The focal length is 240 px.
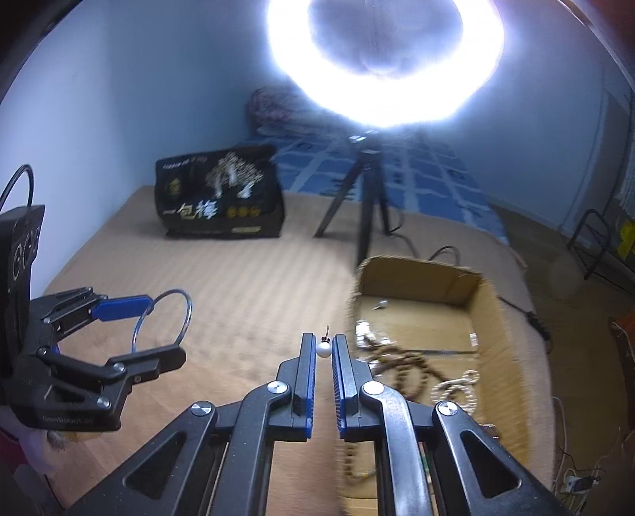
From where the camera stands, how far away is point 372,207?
12.03 inches

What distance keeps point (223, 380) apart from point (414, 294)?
0.831 ft

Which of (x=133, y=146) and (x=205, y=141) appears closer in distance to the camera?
(x=133, y=146)

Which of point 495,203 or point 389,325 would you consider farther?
point 495,203

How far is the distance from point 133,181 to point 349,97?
0.659m

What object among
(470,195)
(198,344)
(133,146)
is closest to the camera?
(198,344)

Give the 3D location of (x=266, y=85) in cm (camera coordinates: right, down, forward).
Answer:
(-23.0, -82.5, 80.6)

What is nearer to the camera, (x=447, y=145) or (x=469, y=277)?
(x=469, y=277)

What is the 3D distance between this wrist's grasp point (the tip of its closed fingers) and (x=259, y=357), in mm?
151

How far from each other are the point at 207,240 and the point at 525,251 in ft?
4.758

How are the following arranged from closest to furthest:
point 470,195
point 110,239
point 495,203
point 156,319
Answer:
point 156,319
point 110,239
point 470,195
point 495,203

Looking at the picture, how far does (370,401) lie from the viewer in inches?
2.92

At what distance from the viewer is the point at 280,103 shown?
859 millimetres

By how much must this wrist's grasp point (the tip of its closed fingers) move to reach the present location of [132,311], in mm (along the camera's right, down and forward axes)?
(-159, -6, 32)

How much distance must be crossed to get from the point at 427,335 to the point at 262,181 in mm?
320

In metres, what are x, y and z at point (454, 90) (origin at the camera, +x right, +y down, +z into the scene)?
(0.141, -0.192, 0.169)

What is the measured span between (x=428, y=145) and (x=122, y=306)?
4.357 ft

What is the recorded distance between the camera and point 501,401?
0.577ft

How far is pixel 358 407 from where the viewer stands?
0.244 feet

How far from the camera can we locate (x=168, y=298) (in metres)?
0.307

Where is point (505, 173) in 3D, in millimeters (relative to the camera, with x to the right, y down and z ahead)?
(1245, -685, 1171)

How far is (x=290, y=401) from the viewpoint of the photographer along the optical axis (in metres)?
0.076

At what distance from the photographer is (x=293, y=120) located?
91.2cm

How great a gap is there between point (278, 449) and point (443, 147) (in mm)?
1407

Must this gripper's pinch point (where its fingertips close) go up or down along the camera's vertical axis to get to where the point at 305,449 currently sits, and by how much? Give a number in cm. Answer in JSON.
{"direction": "down", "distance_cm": 12.4}

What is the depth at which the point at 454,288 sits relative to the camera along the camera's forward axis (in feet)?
0.930

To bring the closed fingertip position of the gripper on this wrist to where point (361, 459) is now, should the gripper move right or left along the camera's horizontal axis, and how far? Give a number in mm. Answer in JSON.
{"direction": "right", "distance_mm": 37}
